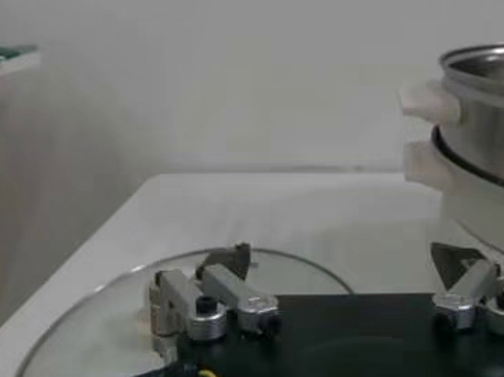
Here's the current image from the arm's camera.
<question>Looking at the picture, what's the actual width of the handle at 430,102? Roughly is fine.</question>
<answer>5 centimeters</answer>
